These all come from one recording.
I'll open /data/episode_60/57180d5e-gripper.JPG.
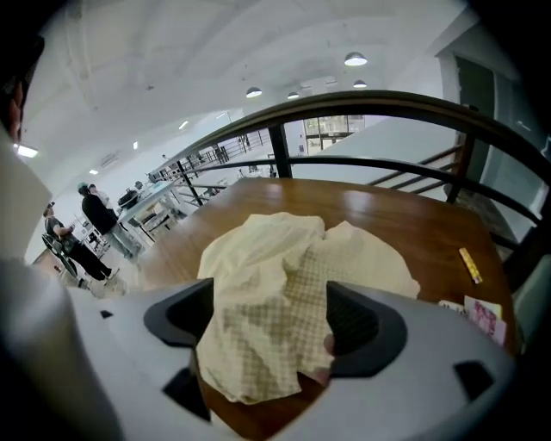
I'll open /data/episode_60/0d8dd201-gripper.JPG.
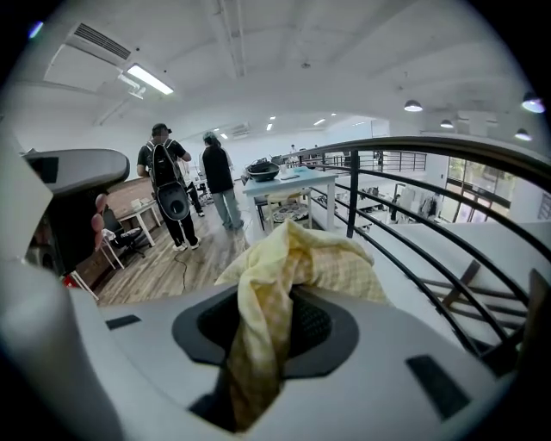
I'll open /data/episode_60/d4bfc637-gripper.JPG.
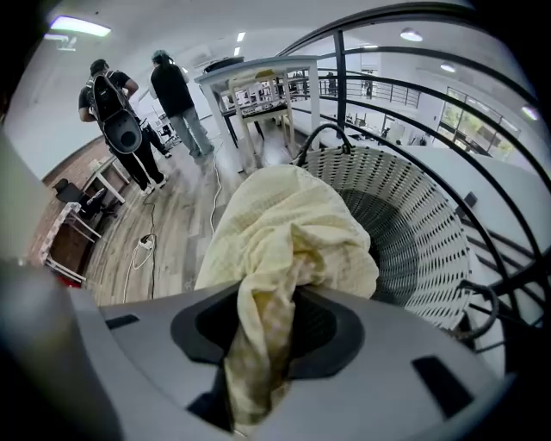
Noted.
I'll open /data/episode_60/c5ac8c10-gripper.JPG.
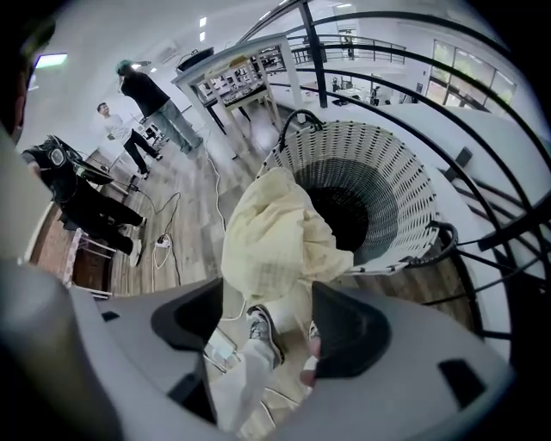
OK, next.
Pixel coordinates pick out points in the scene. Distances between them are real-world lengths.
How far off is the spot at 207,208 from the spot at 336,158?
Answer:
33.8 in
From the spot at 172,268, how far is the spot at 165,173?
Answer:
61.8 in
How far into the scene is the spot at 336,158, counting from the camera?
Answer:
14.6 in
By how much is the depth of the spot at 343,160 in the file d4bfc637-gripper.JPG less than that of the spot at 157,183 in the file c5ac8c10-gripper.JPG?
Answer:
51.3 in
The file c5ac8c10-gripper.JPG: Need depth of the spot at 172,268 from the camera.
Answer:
31.4 in
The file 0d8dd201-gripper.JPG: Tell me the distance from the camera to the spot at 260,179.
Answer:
45.2 in
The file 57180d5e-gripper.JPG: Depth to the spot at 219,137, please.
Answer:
26.2 in
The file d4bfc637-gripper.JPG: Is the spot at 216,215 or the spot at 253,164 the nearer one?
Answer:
the spot at 216,215
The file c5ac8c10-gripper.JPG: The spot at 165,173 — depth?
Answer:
63.1 in
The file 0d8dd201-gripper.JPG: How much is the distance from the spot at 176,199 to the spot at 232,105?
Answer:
116.7 in
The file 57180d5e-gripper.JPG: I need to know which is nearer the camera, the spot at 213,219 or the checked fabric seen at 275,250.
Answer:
the checked fabric seen at 275,250
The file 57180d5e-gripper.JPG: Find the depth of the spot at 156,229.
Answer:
50.2 in
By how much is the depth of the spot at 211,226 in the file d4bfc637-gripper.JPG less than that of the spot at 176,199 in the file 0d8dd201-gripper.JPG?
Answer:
23.6 in
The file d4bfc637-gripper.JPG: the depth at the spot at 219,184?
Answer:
39.8 in
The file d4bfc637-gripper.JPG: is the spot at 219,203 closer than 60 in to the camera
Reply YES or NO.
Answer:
YES
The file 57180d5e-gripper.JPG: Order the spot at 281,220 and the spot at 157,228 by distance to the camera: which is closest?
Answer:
the spot at 281,220
